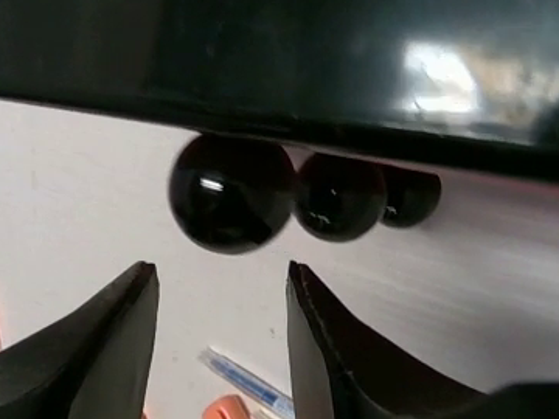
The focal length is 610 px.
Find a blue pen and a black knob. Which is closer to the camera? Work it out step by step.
Blue pen: at (238, 376), depth ≈ 32.7 cm
Black knob: at (232, 185), depth ≈ 13.3 cm
Comparison: 13.3 < 32.7
Closer: black knob
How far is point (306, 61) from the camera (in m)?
0.10
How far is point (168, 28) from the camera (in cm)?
11.2
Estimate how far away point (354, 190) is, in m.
0.18
